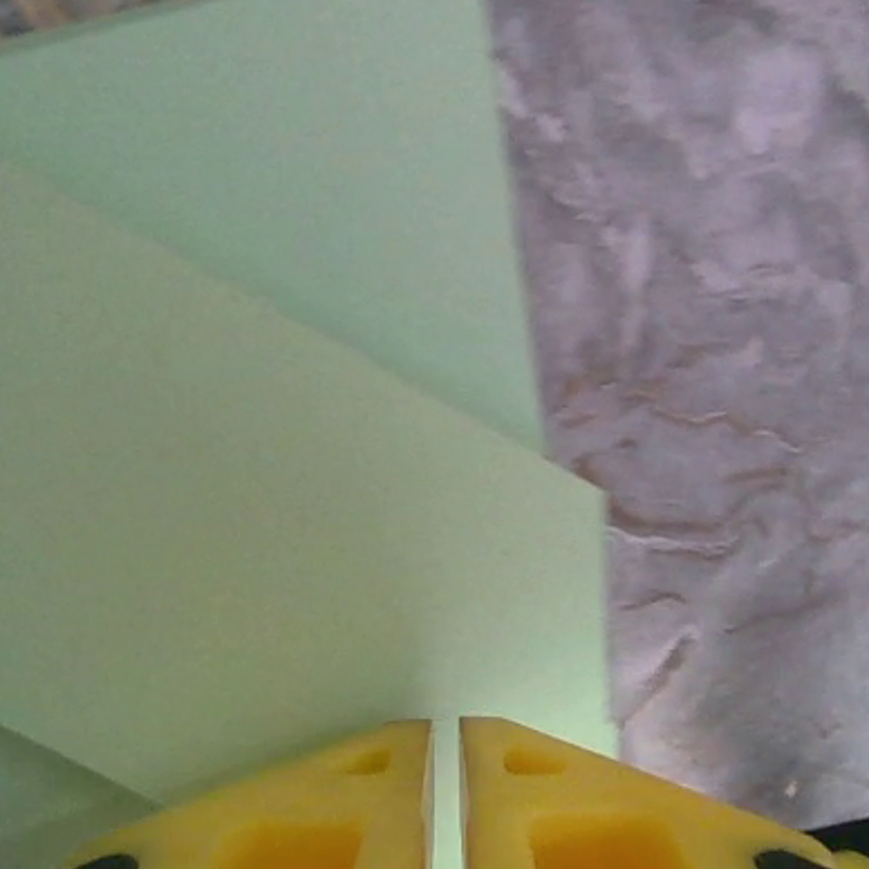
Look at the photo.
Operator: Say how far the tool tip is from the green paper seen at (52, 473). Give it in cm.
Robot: 5.1 centimetres
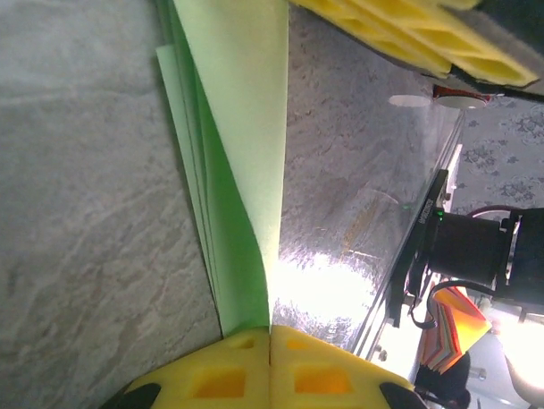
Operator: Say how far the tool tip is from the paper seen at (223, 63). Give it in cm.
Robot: 7.0 centimetres
